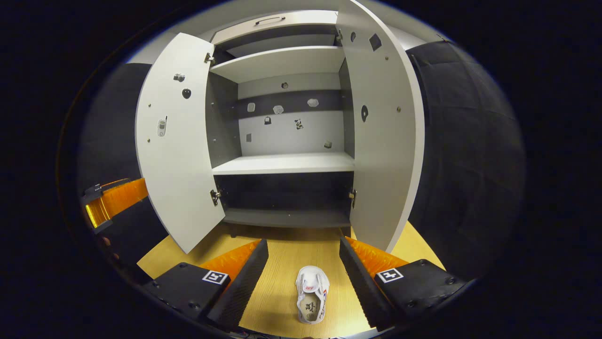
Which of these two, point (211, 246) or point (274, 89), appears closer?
point (211, 246)

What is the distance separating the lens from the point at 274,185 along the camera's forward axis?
0.729 meters

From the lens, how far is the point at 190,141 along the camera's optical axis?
1.092 ft

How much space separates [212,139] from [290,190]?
1.453 ft

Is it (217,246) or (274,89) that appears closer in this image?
(217,246)

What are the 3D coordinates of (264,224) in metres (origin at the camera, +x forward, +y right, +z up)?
(0.469, -0.125, -0.193)

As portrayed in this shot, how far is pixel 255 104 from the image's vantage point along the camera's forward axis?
0.620 meters

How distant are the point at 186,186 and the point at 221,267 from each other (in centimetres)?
35.4

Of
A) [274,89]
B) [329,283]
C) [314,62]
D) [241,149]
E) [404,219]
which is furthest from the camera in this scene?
[241,149]

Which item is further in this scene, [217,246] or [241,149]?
[241,149]

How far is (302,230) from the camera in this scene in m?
0.599

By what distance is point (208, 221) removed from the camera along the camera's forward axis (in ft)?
1.307

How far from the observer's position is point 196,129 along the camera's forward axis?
353 millimetres

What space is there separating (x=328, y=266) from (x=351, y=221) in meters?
0.184

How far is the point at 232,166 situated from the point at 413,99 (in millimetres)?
526

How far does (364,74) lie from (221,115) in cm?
53.2

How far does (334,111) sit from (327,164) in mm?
325

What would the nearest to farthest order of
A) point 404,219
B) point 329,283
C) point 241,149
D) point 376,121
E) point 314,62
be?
point 404,219
point 376,121
point 329,283
point 314,62
point 241,149

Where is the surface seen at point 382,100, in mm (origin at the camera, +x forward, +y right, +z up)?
(186, 127, 130)

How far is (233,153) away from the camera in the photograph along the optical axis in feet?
2.053

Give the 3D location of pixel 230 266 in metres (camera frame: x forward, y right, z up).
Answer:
(0.083, -0.054, -0.080)

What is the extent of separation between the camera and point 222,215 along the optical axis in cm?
48.1

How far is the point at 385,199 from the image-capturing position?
0.212m
